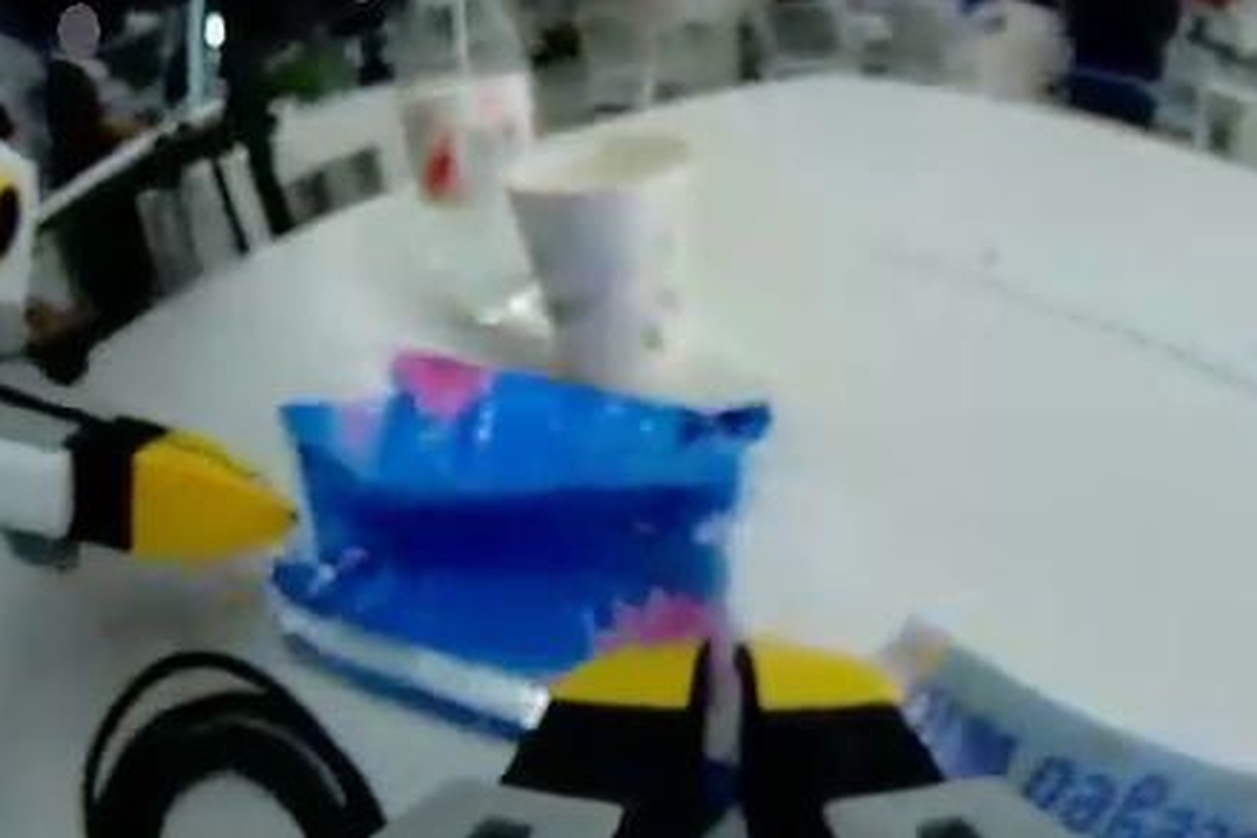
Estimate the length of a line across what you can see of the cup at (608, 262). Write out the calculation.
Physical span ≈ 5.2 cm
Endpoints: (532, 262), (687, 262)
Apparent span = 687 − 532 = 155 px
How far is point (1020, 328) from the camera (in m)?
0.241
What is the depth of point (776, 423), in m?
0.203
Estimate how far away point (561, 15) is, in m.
4.128
